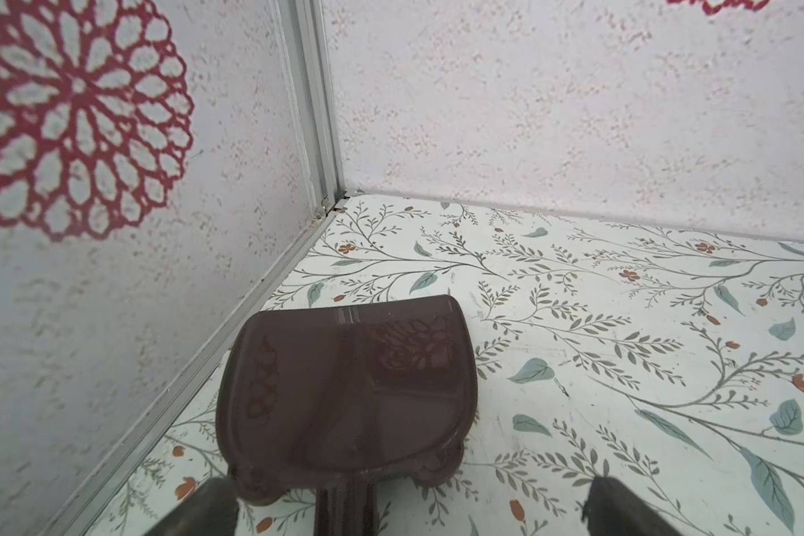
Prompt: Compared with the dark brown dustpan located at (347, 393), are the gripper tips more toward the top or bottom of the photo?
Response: Bottom

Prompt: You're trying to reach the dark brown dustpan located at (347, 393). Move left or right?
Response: Left

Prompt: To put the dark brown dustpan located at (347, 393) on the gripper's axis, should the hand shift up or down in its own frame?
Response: Down

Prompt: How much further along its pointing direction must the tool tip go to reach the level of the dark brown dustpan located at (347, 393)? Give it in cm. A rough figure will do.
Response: ~13 cm

